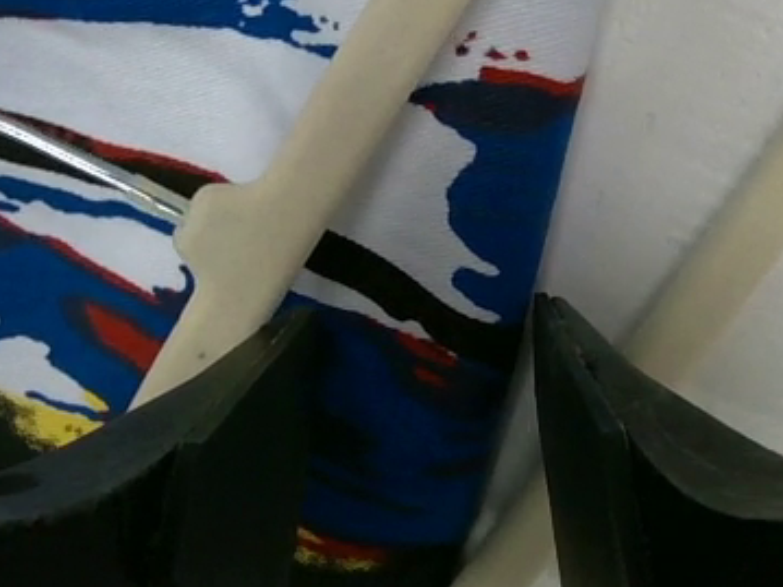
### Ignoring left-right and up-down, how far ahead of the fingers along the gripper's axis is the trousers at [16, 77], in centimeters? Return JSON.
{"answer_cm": 4.8}

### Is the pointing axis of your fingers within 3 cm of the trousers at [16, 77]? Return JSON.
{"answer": false}

